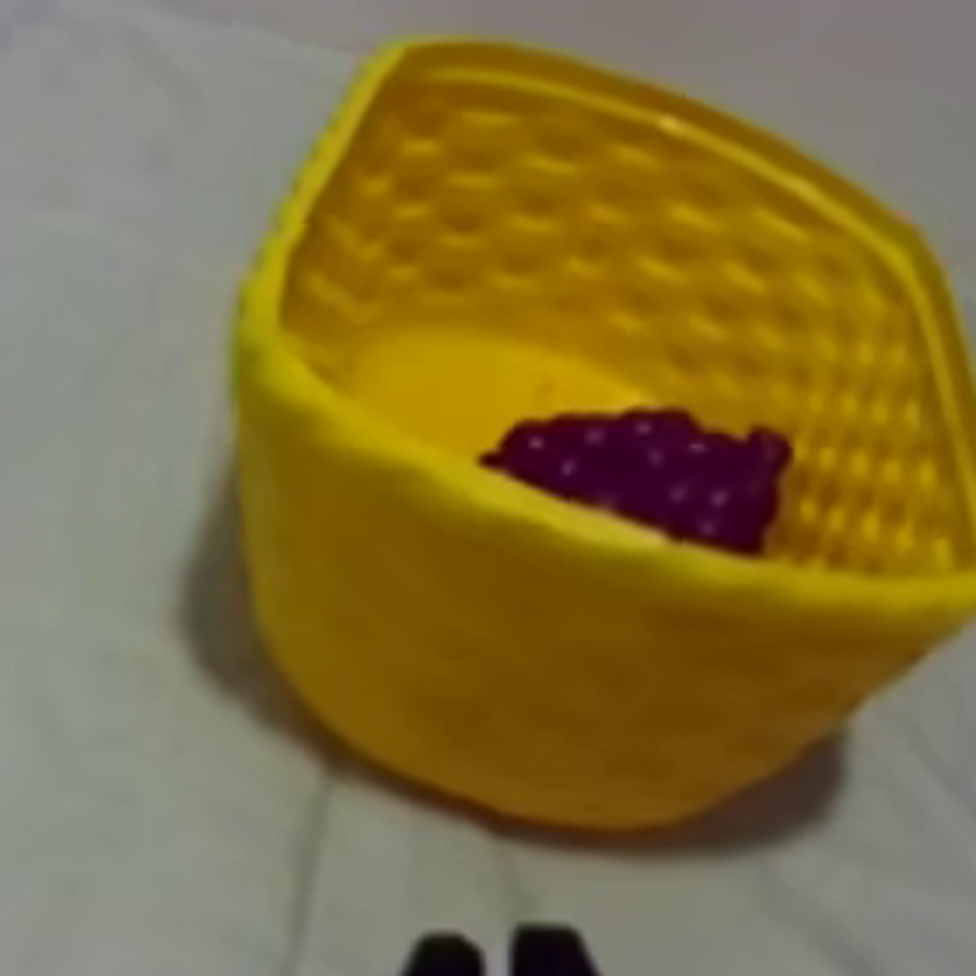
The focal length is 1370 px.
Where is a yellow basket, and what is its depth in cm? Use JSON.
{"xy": [557, 250], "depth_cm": 43.3}
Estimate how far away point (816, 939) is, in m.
0.339
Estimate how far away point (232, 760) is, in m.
0.318
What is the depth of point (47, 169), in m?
0.448
